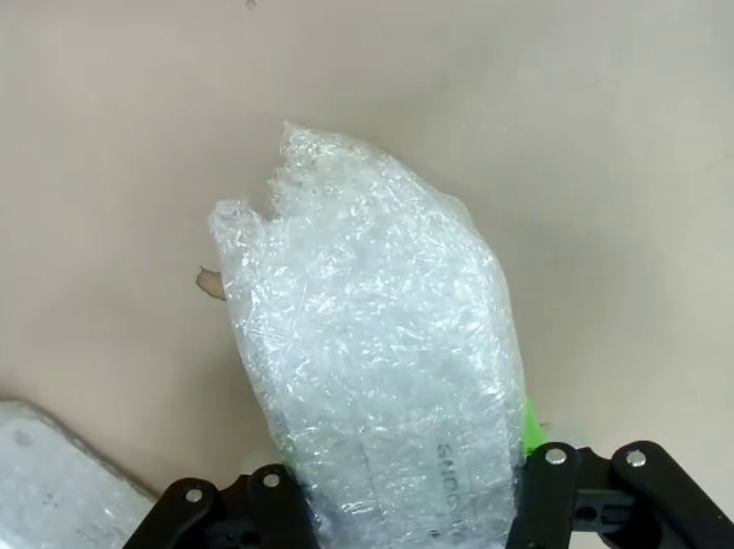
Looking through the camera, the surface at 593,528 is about 10 centimetres away.
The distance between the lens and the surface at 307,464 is 10 centimetres.
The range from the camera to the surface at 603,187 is 17 centimetres.
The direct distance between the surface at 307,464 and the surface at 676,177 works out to 16 centimetres.
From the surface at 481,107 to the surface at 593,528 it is 13 centimetres.
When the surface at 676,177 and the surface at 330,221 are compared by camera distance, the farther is the surface at 676,177.
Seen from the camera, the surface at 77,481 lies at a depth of 18 centimetres.
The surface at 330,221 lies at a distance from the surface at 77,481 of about 17 centimetres.
